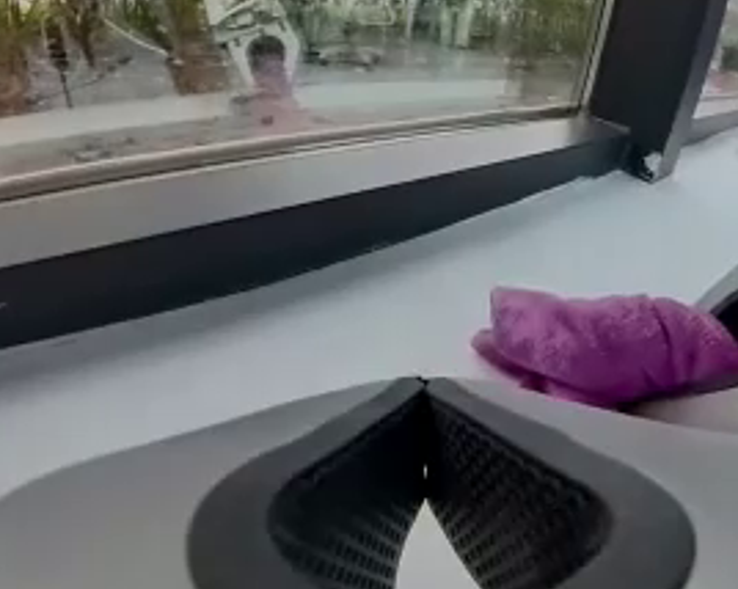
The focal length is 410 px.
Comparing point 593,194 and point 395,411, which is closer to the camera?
point 395,411

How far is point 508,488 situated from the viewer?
83 mm

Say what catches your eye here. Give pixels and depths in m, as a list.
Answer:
- cloth (612,345): 0.172 m

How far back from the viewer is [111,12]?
19.5 centimetres

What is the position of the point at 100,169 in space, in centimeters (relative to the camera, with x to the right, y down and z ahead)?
(-17.4, -7.1, 23.8)

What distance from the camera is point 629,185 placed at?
411mm

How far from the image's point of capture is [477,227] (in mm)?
324

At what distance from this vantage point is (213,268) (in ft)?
0.76

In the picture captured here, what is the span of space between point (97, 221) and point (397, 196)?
0.593ft

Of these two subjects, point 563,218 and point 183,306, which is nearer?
point 183,306

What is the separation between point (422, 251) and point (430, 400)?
0.656 feet

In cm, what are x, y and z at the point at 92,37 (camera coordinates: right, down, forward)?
(-17.5, -14.4, 19.9)

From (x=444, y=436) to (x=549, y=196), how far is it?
33.3cm

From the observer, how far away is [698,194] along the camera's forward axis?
0.42 m

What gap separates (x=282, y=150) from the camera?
285 mm

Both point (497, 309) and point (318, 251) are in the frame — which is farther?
point (318, 251)

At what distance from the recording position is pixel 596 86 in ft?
1.39

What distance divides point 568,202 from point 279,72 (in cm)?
29.0
